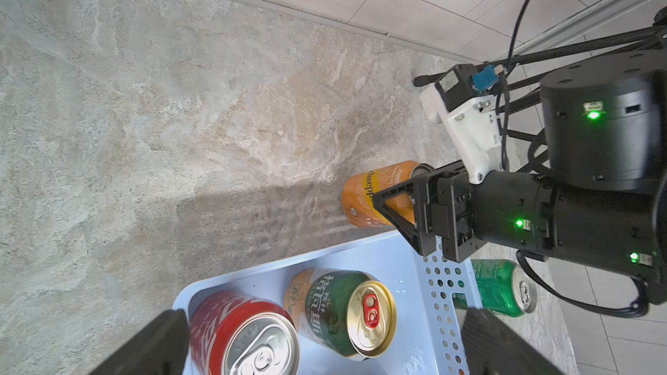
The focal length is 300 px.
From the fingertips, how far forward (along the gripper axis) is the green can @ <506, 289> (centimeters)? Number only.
18.8
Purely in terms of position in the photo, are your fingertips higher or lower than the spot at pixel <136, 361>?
Higher.
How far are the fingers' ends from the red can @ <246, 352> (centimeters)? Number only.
12.7
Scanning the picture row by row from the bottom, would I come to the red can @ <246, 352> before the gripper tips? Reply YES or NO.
YES.
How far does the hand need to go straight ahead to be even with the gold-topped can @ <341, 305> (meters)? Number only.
0.096
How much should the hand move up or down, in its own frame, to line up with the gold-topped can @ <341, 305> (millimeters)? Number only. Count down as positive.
122
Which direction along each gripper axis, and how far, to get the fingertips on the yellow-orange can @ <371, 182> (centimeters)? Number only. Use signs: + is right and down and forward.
(5.0, 9.9, 22.9)
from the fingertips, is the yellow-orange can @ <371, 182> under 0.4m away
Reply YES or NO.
YES.
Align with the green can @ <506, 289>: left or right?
right
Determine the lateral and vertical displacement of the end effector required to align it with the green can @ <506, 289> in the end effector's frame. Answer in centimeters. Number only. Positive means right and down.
(21.8, 21.5)
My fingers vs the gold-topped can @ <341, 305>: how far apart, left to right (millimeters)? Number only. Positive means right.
11
